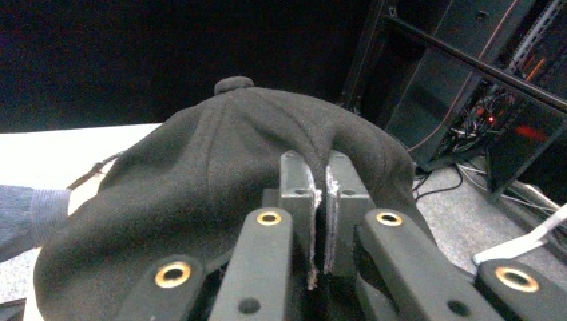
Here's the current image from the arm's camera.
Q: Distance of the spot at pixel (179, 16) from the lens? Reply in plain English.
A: Relative to the camera, the spot at pixel (179, 16) sits at a depth of 1155 mm.
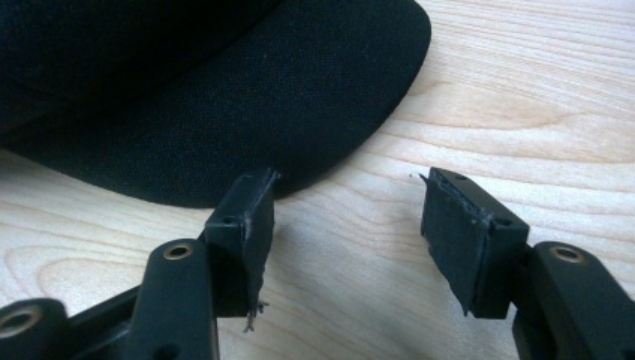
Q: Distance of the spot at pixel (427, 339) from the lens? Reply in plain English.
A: Relative to the camera, the spot at pixel (427, 339) sits at a depth of 97 mm.
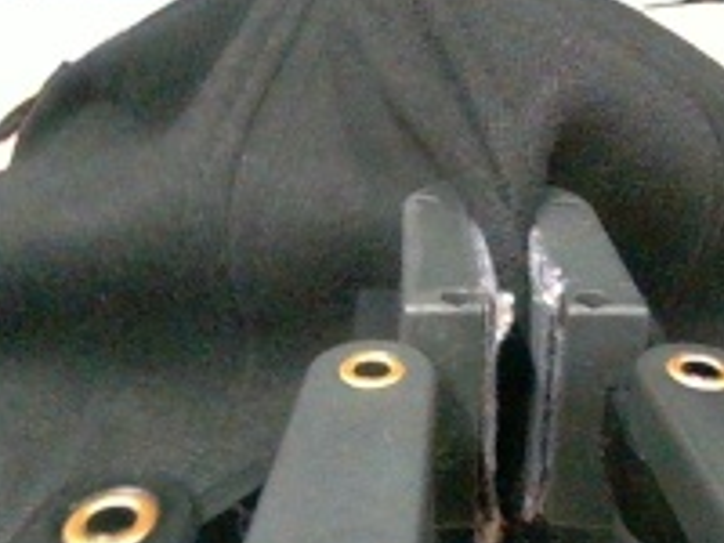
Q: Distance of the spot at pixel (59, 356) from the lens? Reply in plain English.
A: Relative to the camera, the spot at pixel (59, 356) sits at a depth of 132 mm.
